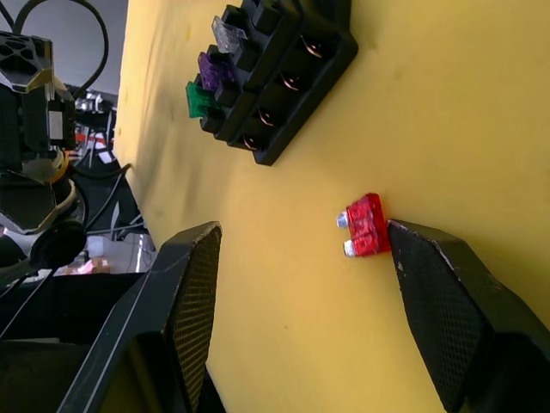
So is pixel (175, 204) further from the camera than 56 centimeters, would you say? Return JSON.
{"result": false}
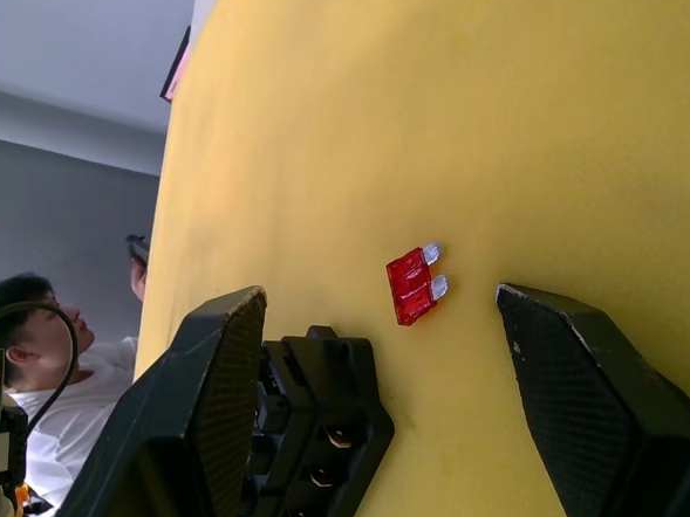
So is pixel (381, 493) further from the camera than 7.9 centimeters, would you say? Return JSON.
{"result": true}
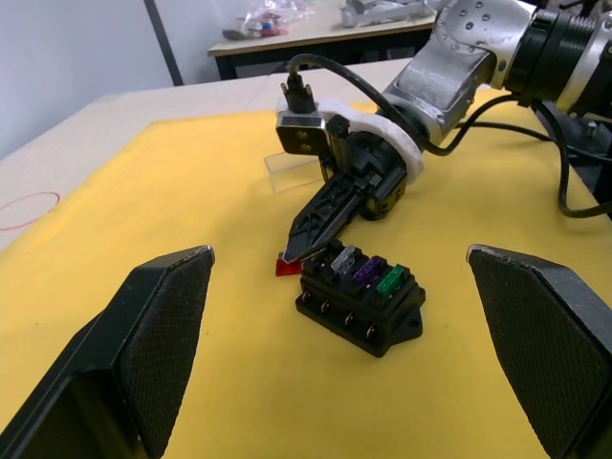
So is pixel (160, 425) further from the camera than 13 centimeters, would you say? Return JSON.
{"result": false}
